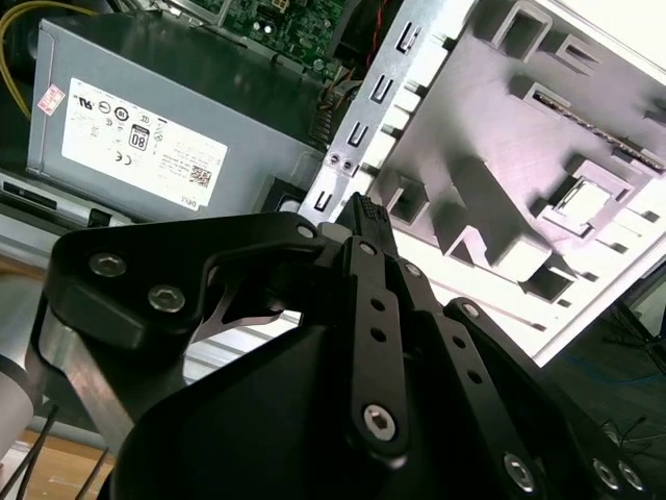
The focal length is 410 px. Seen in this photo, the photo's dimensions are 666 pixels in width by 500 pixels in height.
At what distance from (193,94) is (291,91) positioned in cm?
9.7

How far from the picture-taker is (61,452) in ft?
2.408

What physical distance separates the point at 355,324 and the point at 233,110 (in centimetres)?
14.9

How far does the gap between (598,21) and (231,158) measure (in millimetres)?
290

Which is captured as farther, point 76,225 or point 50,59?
point 76,225

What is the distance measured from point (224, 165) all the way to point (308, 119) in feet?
0.197

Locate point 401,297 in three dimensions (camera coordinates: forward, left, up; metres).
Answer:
(0.115, -0.019, -0.014)

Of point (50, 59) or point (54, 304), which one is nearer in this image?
point (54, 304)

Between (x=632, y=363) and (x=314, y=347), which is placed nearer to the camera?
(x=314, y=347)

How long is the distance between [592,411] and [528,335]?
5.794 ft

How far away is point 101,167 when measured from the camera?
21.3 centimetres

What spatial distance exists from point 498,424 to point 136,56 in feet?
0.692

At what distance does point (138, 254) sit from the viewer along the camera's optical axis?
0.272 ft

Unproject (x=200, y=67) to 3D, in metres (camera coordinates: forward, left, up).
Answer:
(0.225, 0.073, 0.099)

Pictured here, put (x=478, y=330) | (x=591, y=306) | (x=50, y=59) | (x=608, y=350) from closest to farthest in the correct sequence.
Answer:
(x=478, y=330)
(x=50, y=59)
(x=591, y=306)
(x=608, y=350)

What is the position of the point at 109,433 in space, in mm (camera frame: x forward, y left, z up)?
(70, 38, -32)

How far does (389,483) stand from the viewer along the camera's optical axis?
0.062 metres

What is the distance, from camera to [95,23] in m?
0.206

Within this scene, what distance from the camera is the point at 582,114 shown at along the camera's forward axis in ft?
1.103

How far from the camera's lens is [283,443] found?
0.062 m

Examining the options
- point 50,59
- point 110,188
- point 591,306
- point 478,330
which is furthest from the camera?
point 591,306

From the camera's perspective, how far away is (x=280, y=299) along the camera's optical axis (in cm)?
11.8

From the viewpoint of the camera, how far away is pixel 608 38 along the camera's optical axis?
30.6cm
